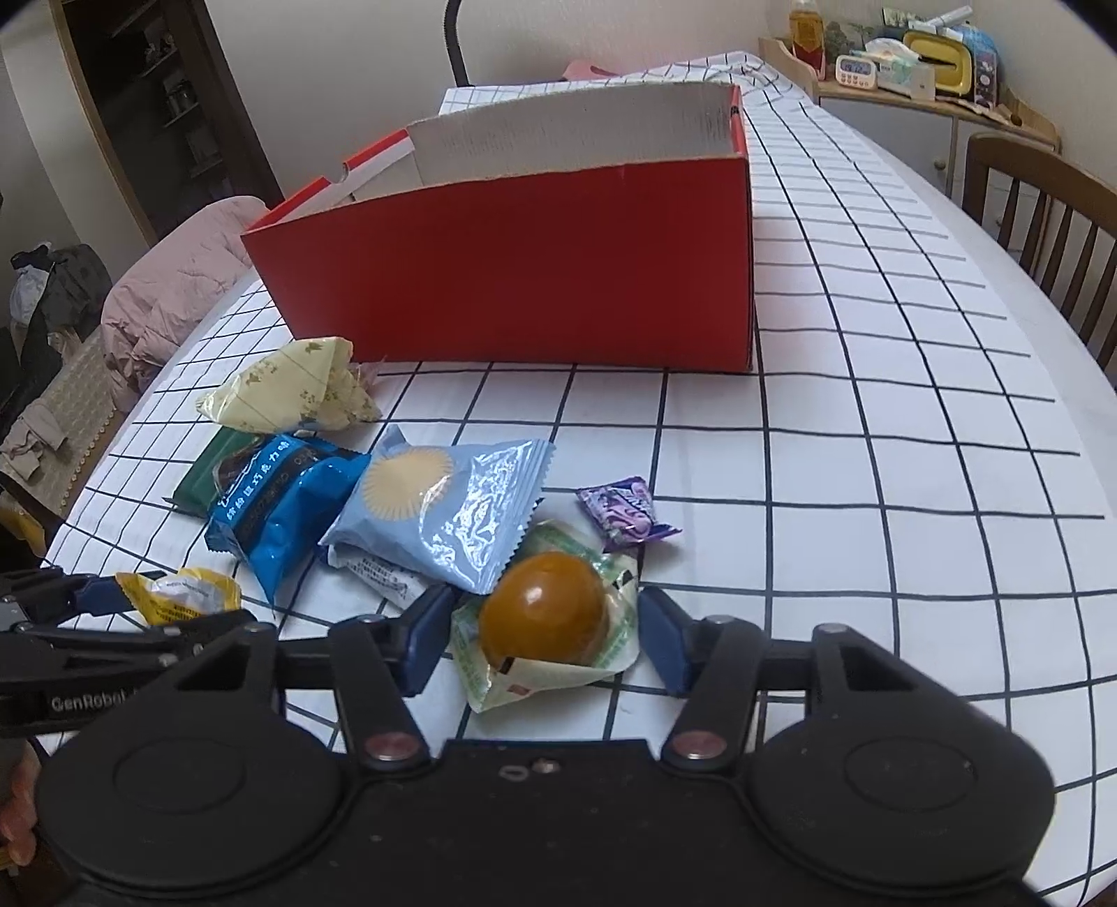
Which object has the greater depth, the box at [572, 225] or the brown snack at [544, 612]? Tell me briefly.
Answer: The box sits farther back.
For a 0.08 m opening, is the brown snack at [544, 612] narrow enough?
Answer: Yes.
